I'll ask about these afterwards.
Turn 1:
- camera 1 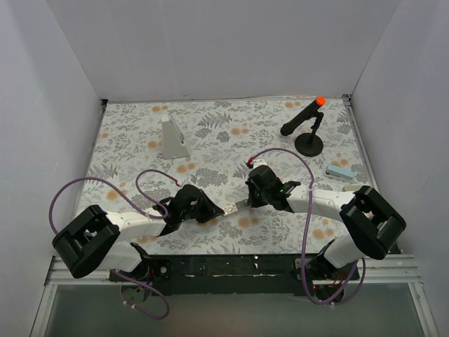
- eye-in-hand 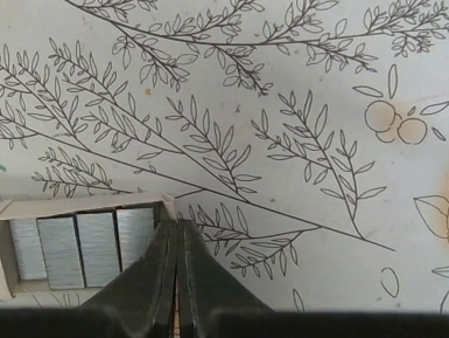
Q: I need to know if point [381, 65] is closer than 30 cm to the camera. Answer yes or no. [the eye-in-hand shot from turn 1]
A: Yes.
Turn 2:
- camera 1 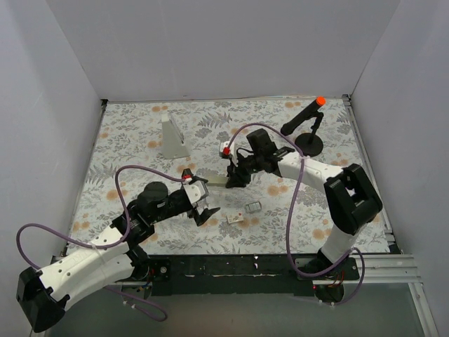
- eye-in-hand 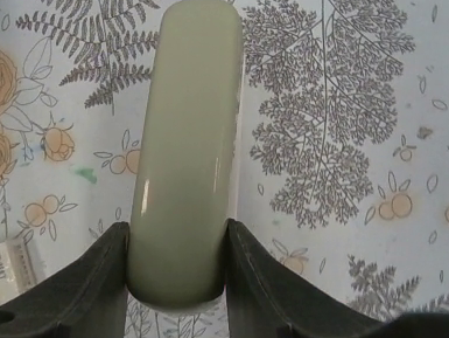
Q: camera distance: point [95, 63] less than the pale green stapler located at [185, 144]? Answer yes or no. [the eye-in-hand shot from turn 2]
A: No.
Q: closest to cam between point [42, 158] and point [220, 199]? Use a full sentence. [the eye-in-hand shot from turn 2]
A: Between point [42, 158] and point [220, 199], the lens is nearest to point [220, 199].
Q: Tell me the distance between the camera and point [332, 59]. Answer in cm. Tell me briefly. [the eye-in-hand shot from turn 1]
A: Point [332, 59] appears at a camera distance of 14.1 cm.
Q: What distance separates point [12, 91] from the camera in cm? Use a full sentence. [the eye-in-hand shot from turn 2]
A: Seen from the camera, point [12, 91] lies at a depth of 24.2 cm.
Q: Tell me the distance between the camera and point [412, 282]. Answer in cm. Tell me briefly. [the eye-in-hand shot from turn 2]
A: The depth of point [412, 282] is 22.4 cm.
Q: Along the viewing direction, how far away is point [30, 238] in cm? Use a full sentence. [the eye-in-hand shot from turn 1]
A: From the look of it, point [30, 238] is 14.7 cm from the camera.
